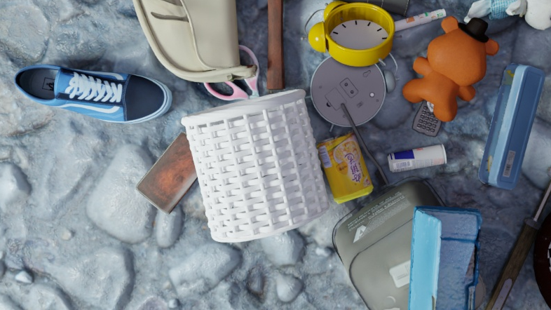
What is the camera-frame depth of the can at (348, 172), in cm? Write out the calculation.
Edge pixels: (334, 138), (355, 199)
Actual span across the line of sight ≈ 10.4 cm
Span in pixels = √((355 - 334)² + (199 - 138)²) = 65 px
Focal length ≈ 640 px
Depth = focal length × actual span / span in pixels = 640 × 10.4 / 65 = 102.4 cm
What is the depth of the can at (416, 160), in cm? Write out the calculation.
Edge pixels: (388, 164), (446, 153)
Actual span across the line of sight ≈ 9.7 cm
Span in pixels = √((446 - 388)² + (164 - 153)²) = 59 px
Depth = focal length × actual span / span in pixels = 640 × 9.7 / 59 = 105.2 cm
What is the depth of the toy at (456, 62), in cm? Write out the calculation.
Edge pixels: (486, 22), (432, 111)
Actual span across the line of sight ≈ 16.7 cm
Span in pixels = √((486 - 432)² + (111 - 22)²) = 104 px
Depth = focal length × actual span / span in pixels = 640 × 16.7 / 104 = 102.8 cm
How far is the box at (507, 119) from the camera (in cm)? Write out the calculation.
Edge pixels: (526, 65), (495, 187)
Actual span across the line of sight ≈ 21.0 cm
Span in pixels = √((526 - 495)² + (187 - 65)²) = 126 px
Depth = focal length × actual span / span in pixels = 640 × 21.0 / 126 = 106.7 cm
